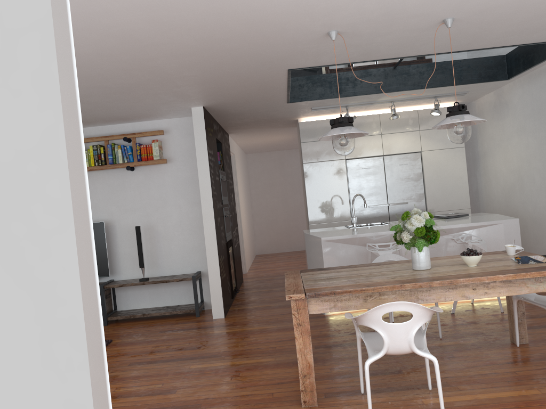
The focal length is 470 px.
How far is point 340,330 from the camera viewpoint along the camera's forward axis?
461 centimetres

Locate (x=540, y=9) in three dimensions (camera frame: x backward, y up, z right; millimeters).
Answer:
(-3393, 1398, 1919)

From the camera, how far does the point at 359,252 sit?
5.19 meters

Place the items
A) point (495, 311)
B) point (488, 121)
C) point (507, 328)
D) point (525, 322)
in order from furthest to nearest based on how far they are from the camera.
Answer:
point (488, 121) > point (495, 311) > point (507, 328) > point (525, 322)

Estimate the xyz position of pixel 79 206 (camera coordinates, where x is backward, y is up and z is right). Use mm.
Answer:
(-1151, -6, -472)

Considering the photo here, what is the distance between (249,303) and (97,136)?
2949 mm

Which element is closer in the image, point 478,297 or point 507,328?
point 478,297

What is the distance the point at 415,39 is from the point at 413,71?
2064 millimetres

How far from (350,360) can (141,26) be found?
288cm

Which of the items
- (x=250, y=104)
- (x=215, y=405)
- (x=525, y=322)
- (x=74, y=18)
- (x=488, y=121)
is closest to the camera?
(x=74, y=18)

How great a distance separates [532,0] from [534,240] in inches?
136

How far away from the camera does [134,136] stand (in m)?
5.97

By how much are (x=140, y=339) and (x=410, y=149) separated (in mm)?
4559

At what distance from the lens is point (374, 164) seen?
23.0 ft

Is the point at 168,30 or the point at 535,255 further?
the point at 535,255

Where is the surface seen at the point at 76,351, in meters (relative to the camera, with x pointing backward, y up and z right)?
(-1.12, -0.35, -0.47)

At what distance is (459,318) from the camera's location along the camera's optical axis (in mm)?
4607

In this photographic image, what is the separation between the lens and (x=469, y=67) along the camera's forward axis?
575cm

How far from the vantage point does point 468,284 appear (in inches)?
118

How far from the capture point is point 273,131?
26.8 feet

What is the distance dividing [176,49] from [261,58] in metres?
0.75

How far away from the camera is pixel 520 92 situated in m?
5.75

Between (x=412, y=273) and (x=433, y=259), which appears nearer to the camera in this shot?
(x=412, y=273)
